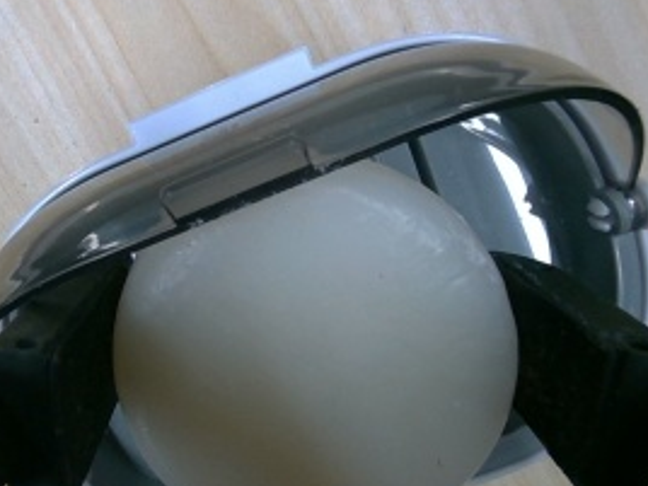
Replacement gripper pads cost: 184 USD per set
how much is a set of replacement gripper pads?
A set costs 184 USD.
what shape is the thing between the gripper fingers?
Rounded, roughly oval
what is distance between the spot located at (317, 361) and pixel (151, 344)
The distance is about 25 mm.
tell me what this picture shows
Two black gripper fingers hold a smooth off-white rounded object at a container with a clear lid or rim.
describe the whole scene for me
A pale, waxy-looking rounded object is held between two dark gripper fingers in the foreground. Behind it is a grey container with a clear, shiny curved part and a pale bluish edge. It all sits on a light wood-grain surface.
